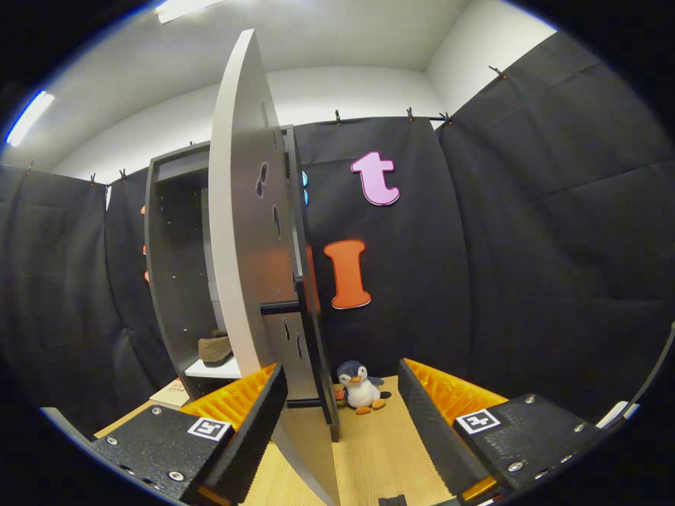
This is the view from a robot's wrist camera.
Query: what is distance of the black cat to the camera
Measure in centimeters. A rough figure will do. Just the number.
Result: no black cat in view
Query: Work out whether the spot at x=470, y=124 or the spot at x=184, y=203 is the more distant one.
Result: spot at x=470, y=124
